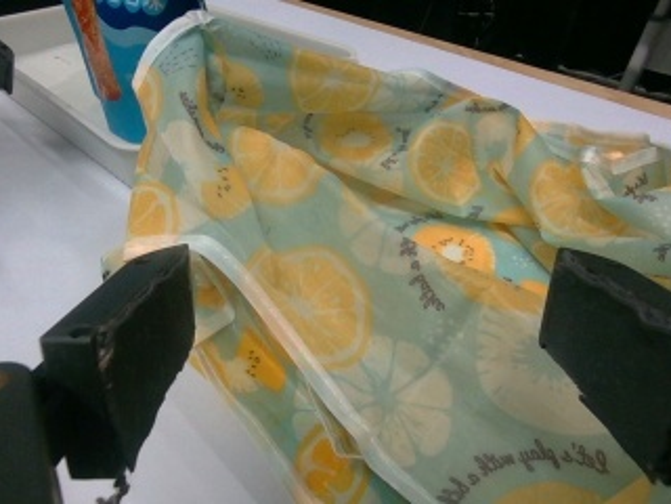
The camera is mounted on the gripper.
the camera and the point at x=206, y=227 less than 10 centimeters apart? no
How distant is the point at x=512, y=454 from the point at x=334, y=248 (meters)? approx 0.085 meters
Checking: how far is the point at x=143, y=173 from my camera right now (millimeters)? That's 180 millimeters.
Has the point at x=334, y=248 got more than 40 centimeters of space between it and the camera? no
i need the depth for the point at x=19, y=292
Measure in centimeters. About 22.0 centimeters.
